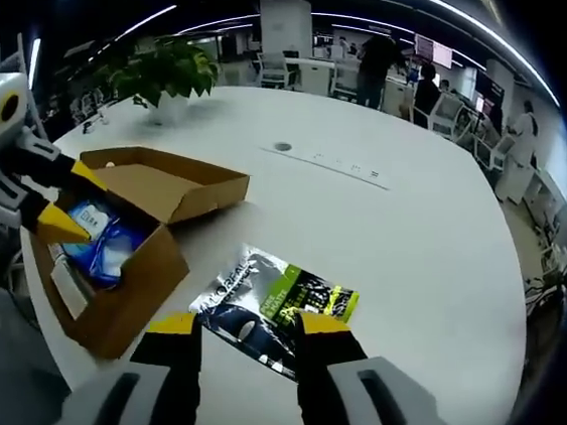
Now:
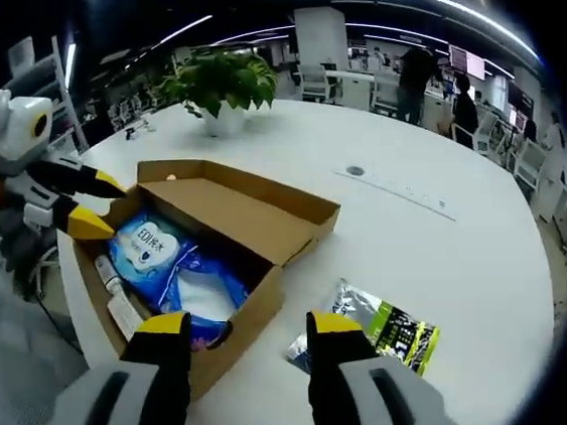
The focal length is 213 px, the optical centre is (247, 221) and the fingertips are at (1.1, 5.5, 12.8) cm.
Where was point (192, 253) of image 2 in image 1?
[115, 224]
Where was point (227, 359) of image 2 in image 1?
[132, 310]
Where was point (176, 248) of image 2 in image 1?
[106, 223]
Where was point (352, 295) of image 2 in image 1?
[258, 258]
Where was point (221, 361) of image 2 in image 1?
[125, 310]
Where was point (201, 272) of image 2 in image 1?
[119, 239]
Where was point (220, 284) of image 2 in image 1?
[129, 247]
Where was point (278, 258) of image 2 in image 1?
[167, 218]
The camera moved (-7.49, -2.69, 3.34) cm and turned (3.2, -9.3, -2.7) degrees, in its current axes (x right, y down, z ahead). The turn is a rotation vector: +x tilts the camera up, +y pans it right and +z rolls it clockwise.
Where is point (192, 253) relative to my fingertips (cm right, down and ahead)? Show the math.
Same point in image 1: (115, 224)
Lens distortion: too large to triangulate
Depth by eye ≈ 25.1 cm
Right of the camera ≈ -6.6 cm
Down from the camera ≈ 4.0 cm
From the fingertips = (right, down, depth) - fingertips = (-6.6, 4.0, 25.1) - (1.1, 5.5, 12.8) = (-7.7, -1.5, 12.3) cm
Would the fingertips close on that exact spot? no
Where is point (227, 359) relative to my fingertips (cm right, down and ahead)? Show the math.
Same point in image 1: (132, 310)
Lens distortion: too large to triangulate
Depth by eye ≈ 16.7 cm
Right of the camera ≈ -1.9 cm
Down from the camera ≈ 12.8 cm
From the fingertips = (right, down, depth) - fingertips = (-1.9, 12.8, 16.7) - (1.1, 5.5, 12.8) = (-3.0, 7.3, 3.9) cm
Would the fingertips close on that exact spot? no
